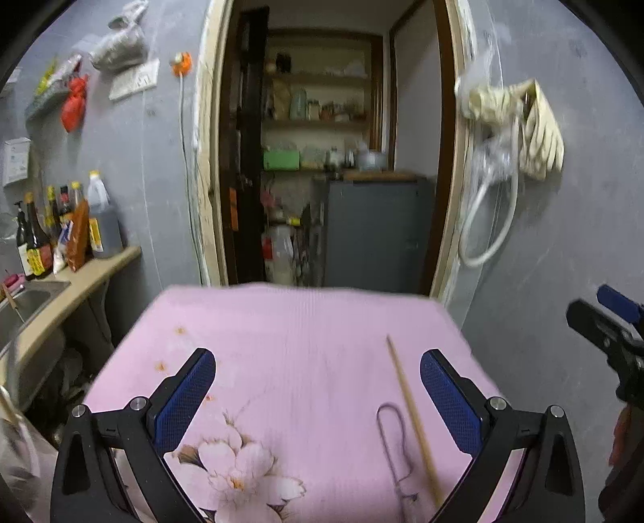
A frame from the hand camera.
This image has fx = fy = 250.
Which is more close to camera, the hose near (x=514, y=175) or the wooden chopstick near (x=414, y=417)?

The wooden chopstick.

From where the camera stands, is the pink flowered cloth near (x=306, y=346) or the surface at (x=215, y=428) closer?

The surface at (x=215, y=428).

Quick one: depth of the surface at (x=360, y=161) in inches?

~46.2 in.

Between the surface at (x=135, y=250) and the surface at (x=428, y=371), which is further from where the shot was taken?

The surface at (x=135, y=250).

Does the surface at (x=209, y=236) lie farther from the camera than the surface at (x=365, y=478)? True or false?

True.

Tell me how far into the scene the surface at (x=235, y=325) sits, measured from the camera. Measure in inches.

~12.3 in.

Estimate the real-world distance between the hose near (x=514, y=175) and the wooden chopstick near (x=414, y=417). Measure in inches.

~22.9 in.

